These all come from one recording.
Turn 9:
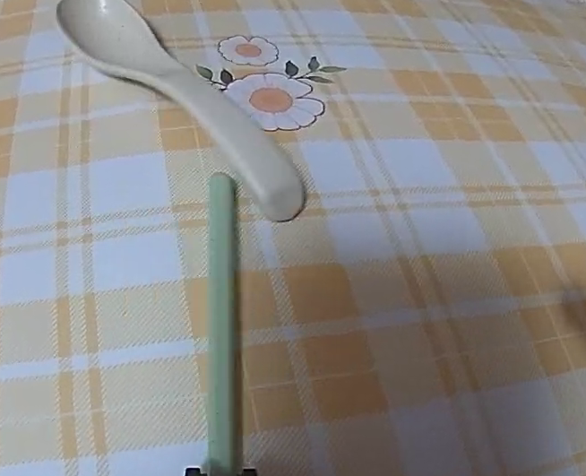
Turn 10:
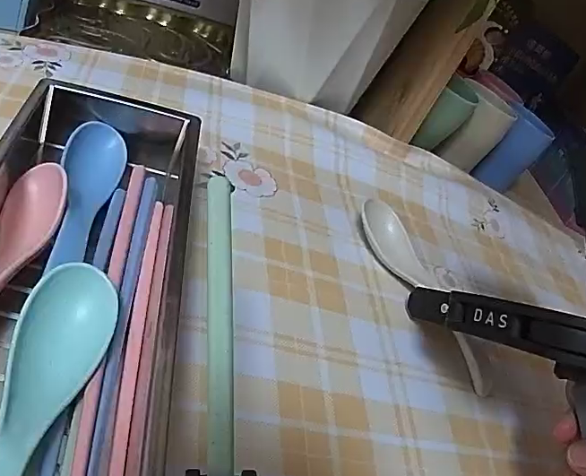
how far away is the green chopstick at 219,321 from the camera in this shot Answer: 15.5 cm, roughly.
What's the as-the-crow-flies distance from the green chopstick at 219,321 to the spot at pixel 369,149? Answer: Just about 34.2 cm.
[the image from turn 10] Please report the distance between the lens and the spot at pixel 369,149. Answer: It's roughly 47.0 cm from the lens.
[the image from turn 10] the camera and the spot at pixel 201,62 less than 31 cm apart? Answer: no
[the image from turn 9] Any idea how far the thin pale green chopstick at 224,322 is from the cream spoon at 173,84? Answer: ~9.9 cm
